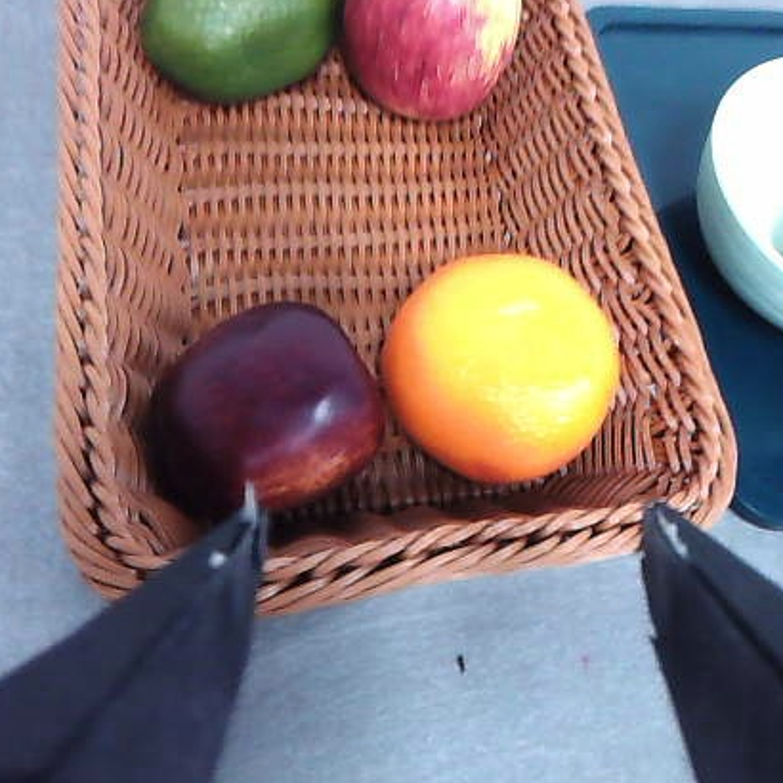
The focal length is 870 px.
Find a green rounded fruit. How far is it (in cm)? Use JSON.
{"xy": [241, 18], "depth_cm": 32.1}
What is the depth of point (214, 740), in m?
0.10
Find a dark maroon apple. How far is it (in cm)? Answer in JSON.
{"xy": [268, 411], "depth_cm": 24.0}
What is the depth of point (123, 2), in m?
0.34
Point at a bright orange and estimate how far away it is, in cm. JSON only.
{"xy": [499, 367], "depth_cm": 26.2}
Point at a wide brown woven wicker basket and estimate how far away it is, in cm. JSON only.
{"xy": [115, 249], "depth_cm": 26.7}
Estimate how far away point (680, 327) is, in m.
0.29
